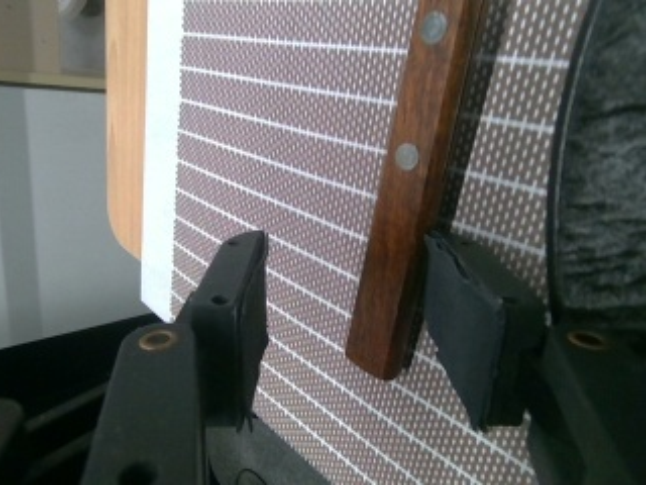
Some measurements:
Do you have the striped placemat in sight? Yes
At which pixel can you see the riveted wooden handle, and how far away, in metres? [410, 152], 0.087 meters
